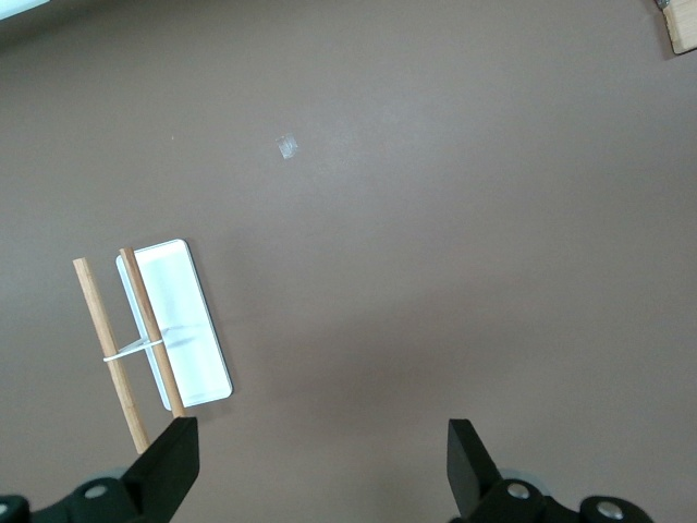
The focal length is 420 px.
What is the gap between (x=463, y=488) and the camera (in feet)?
0.424

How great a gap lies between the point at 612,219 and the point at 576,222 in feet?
0.156

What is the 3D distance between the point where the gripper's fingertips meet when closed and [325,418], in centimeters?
48.3

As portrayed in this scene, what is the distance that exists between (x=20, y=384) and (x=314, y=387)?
45.0 cm

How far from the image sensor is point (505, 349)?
59.3cm

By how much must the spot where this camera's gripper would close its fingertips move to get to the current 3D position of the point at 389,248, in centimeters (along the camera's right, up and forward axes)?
(6.2, 8.6, 42.0)

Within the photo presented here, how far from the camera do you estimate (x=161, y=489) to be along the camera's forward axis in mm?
122

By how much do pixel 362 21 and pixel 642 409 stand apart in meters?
0.660

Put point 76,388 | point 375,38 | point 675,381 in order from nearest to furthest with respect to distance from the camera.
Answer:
point 375,38 → point 675,381 → point 76,388

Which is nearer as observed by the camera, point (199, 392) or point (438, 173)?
point (438, 173)

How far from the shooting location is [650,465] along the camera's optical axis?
603mm

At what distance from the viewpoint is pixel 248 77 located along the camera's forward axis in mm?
565

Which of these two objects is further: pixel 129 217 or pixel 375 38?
pixel 129 217

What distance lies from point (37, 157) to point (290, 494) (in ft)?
2.011

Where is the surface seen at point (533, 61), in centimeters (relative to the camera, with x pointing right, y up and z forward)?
(23.6, 26.6, 54.5)

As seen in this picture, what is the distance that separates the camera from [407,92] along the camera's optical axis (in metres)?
0.558

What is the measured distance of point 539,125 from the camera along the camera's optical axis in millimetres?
555

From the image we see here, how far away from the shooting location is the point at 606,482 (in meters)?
0.609

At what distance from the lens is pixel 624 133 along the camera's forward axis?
551 mm

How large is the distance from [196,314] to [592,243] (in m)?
0.561

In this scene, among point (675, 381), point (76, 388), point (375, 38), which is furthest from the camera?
point (76, 388)

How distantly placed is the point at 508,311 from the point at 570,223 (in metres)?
0.144

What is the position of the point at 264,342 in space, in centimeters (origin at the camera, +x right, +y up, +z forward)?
(-12.7, -11.0, 60.9)

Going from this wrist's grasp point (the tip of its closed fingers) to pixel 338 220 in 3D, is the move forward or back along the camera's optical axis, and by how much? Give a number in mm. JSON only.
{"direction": "forward", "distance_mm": 419}

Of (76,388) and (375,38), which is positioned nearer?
(375,38)

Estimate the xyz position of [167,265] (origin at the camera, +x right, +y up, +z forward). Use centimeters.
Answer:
(-26.3, 0.1, 59.8)

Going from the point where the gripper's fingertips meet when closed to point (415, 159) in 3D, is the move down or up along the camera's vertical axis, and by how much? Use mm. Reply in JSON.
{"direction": "up", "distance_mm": 206}
